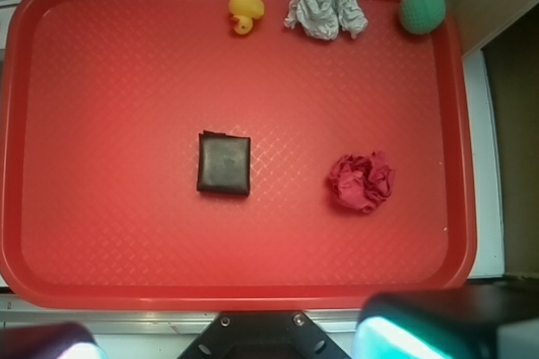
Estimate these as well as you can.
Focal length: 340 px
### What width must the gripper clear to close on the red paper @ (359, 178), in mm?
Around 45 mm

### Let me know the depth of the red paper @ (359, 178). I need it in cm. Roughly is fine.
Around 25 cm

